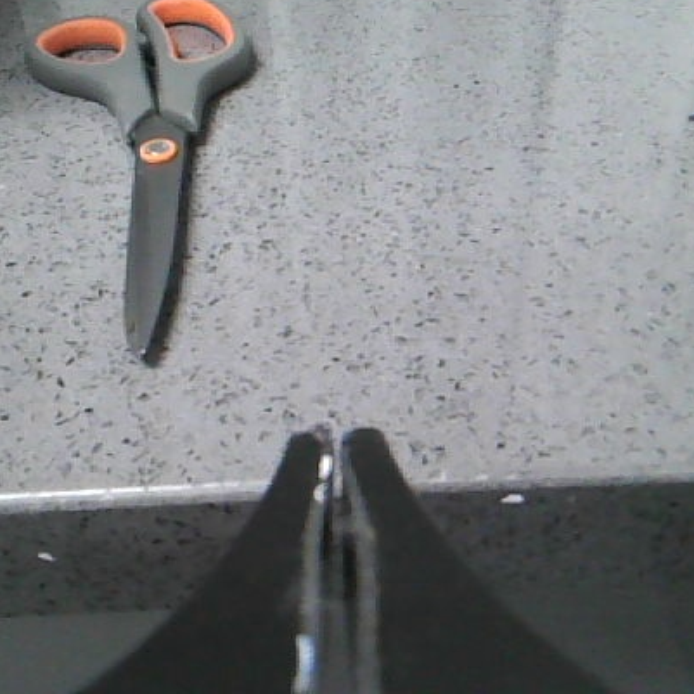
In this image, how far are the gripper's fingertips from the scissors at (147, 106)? 184 mm
